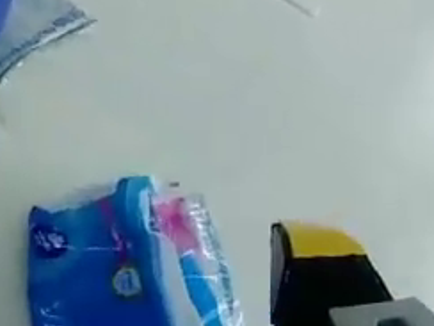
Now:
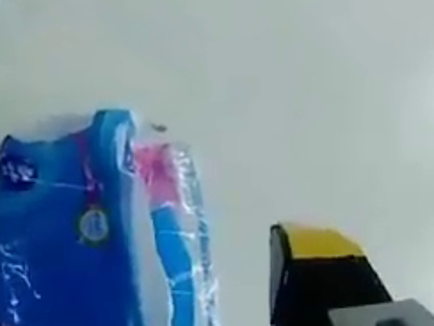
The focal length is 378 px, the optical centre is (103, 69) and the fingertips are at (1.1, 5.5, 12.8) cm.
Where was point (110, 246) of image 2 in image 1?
[144, 299]
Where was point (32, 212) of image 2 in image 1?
[67, 276]
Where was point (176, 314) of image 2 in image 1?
out of view
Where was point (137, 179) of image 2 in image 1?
[162, 236]
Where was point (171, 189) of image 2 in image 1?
[191, 238]
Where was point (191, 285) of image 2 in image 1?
[219, 322]
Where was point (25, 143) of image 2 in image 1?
[52, 212]
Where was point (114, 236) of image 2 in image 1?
[147, 289]
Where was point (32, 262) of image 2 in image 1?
[73, 321]
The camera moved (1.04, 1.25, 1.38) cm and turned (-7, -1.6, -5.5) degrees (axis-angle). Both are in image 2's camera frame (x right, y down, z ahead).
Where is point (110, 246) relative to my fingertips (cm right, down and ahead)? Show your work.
Match in image 1: (144, 299)
Lens distortion: too large to triangulate
Depth by eye ≈ 13.4 cm
Right of the camera ≈ 0.3 cm
Down from the camera ≈ 6.8 cm
From the fingertips = (right, down, depth) − fingertips = (0.3, 6.8, 13.4) − (1.1, 5.5, 12.8) = (-0.8, 1.3, 0.6) cm
If I closed now, would that point be between the fingertips? maybe
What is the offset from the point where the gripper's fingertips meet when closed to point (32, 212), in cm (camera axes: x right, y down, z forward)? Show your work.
Match in image 1: (67, 276)
Lens distortion: too large to triangulate
Depth by eye ≈ 15.3 cm
Right of the camera ≈ -3.1 cm
Down from the camera ≈ 6.2 cm
From the fingertips = (right, down, depth) − fingertips = (-3.1, 6.2, 15.3) − (1.1, 5.5, 12.8) = (-4.2, 0.7, 2.5) cm
If I closed now, would that point be between the fingertips? no
